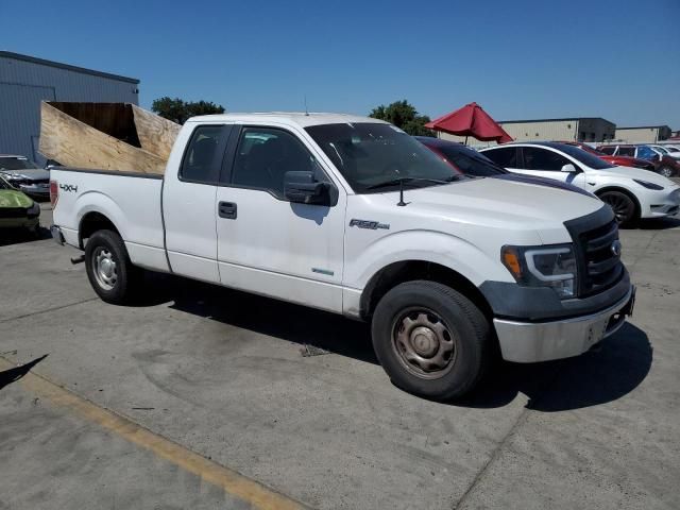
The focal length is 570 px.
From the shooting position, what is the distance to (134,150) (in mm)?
6492

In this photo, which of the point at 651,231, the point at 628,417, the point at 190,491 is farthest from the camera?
the point at 651,231

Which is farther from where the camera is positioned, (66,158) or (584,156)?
(584,156)

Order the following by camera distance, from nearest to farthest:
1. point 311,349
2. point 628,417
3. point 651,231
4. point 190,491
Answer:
point 190,491 < point 628,417 < point 311,349 < point 651,231

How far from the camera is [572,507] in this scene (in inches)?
110

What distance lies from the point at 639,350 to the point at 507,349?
1966mm

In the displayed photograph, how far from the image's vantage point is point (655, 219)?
12.0 meters

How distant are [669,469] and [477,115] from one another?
14.1 meters

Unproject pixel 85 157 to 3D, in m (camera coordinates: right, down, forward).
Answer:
(-2.98, -1.14, 6.63)

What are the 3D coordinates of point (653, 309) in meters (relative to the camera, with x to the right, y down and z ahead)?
(3.23, 0.56, 5.82)

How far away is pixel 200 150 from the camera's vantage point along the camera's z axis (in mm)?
5035

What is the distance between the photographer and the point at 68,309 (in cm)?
603

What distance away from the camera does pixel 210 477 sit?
119 inches

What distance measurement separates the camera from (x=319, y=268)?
4207 millimetres

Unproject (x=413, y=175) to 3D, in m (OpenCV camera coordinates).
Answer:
(0.59, -0.63, 4.50)

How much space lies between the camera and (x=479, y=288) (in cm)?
348

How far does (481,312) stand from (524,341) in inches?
13.2

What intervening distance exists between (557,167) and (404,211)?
8.22 metres

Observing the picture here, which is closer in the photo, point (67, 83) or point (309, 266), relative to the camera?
point (309, 266)

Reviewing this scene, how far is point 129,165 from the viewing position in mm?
6508

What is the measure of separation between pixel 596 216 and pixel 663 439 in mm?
1443

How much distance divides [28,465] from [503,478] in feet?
8.56

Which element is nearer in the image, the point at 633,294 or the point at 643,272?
the point at 633,294
